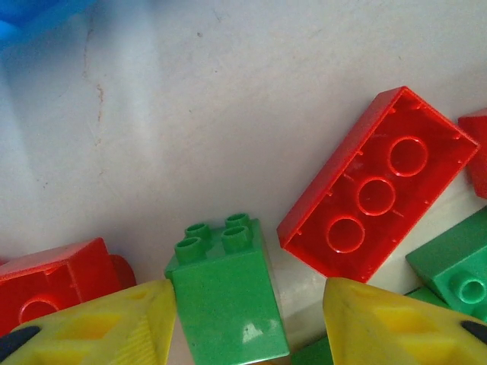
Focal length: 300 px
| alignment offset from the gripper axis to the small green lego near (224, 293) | 7 millimetres to the left / 4 millimetres up. |
